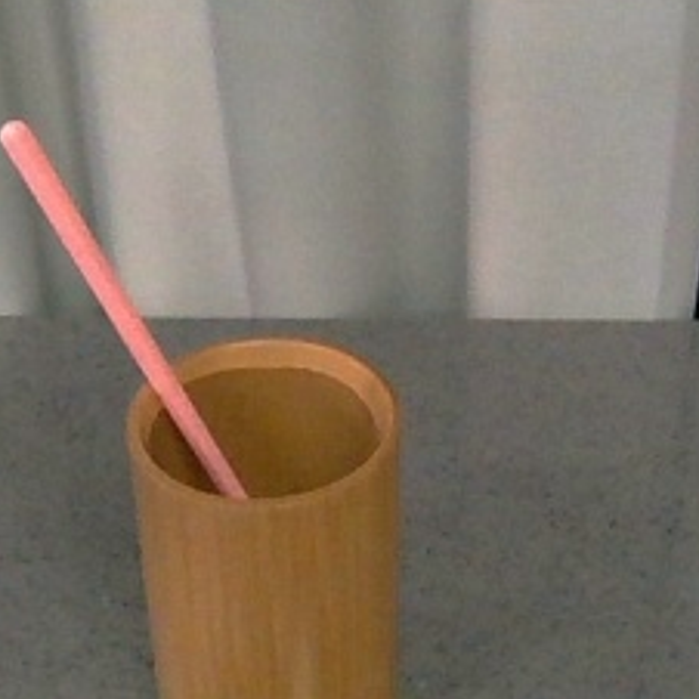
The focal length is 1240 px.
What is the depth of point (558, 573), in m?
0.48
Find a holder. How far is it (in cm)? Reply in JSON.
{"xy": [270, 598], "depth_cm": 34.0}
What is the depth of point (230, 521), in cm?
32.7
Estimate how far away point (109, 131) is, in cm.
61.6
